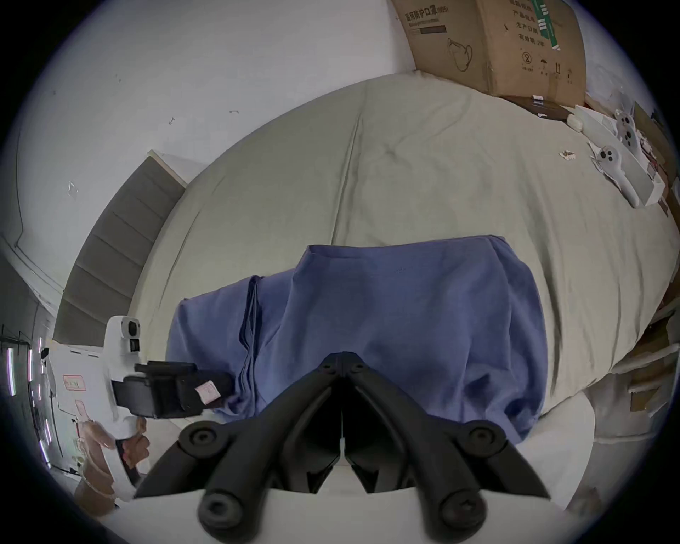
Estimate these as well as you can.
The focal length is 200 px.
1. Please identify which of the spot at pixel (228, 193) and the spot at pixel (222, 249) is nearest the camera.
The spot at pixel (222, 249).
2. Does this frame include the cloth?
Yes.
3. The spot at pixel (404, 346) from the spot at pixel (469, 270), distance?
About 3in.
